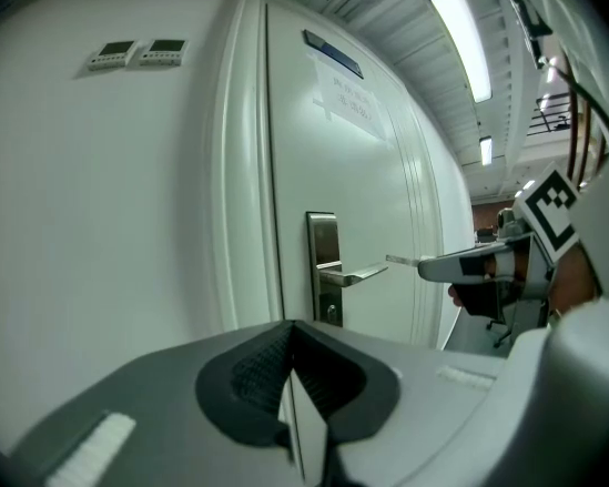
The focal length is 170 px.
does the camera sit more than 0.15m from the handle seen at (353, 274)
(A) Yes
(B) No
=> (A) Yes
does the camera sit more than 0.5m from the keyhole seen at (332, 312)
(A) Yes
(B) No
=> (B) No
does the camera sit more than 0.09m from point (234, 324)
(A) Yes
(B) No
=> (A) Yes
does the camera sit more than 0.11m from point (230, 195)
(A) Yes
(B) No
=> (A) Yes
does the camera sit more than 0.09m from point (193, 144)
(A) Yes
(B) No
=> (A) Yes
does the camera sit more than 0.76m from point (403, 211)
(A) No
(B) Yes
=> (A) No
